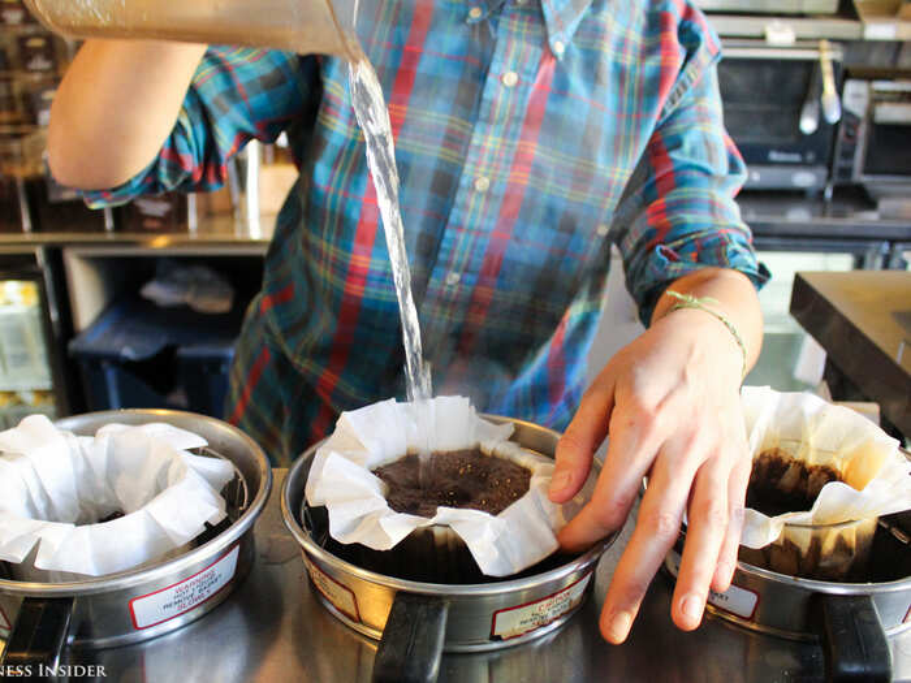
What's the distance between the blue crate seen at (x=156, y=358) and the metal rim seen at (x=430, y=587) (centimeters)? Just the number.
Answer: 139.6
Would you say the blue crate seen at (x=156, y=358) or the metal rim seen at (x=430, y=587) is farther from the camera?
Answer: blue crate
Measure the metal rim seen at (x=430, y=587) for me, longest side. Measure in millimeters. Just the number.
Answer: 170
